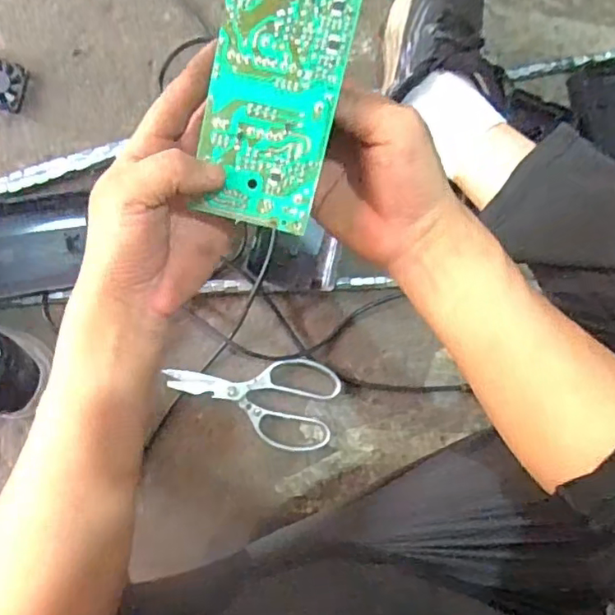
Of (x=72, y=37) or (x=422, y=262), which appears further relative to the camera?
(x=72, y=37)

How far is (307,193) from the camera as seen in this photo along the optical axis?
320mm

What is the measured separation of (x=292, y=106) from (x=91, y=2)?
1.523ft

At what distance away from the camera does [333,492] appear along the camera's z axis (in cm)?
64.7

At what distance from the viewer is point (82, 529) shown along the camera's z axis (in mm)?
300

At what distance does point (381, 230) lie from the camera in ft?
1.177

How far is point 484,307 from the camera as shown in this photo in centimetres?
35.3

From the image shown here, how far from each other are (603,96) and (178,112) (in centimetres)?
64.1

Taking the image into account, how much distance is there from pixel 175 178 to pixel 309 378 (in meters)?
0.385

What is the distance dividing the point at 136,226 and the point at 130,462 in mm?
140

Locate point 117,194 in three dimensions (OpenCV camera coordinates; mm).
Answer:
(-97, -57, 289)

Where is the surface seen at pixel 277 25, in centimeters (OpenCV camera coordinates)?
(-1.7, -14.6, 31.2)

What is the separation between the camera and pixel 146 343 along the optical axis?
33.4 centimetres

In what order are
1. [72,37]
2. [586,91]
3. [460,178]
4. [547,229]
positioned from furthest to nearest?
[586,91]
[72,37]
[460,178]
[547,229]

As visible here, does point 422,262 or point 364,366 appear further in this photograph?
point 364,366

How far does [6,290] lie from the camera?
0.591 metres

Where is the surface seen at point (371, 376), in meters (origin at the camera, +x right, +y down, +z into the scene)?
(0.075, 0.084, 0.679)

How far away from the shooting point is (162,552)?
59.1 cm

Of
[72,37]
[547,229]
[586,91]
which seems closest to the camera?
[547,229]

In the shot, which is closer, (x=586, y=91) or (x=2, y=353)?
(x=2, y=353)

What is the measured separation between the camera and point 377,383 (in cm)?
67.9

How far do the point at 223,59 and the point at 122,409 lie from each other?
20.3 centimetres

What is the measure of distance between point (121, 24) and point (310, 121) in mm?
452
